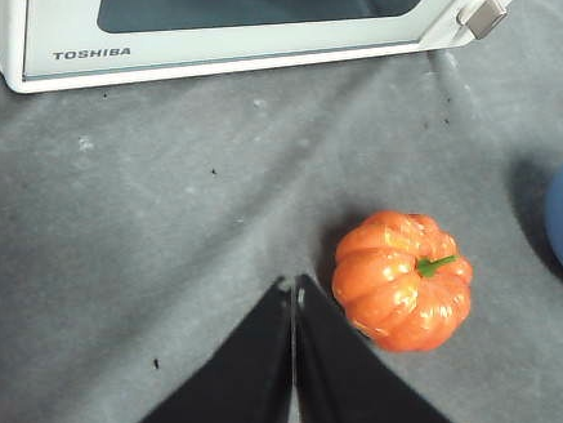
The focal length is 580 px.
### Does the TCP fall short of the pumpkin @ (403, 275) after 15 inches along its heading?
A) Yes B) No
B

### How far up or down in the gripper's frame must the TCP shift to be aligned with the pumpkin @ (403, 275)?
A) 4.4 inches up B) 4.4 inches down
B

